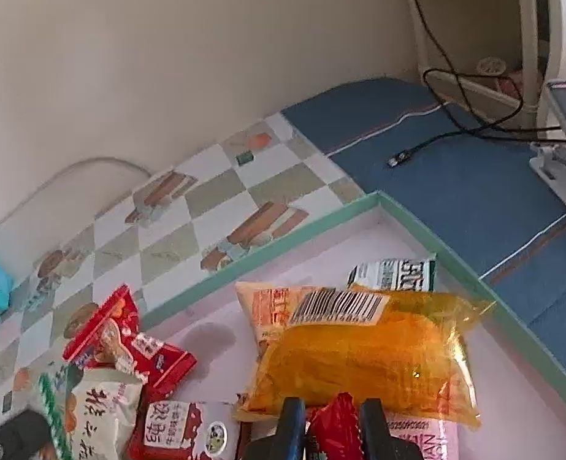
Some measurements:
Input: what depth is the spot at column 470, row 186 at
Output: 0.309 meters.
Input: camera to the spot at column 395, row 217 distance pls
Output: 0.277 meters.
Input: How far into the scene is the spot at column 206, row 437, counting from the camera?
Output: 0.185 meters.
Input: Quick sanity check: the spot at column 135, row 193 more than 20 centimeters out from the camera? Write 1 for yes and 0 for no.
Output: 1
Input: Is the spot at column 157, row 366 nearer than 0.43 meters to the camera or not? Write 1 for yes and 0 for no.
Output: 1
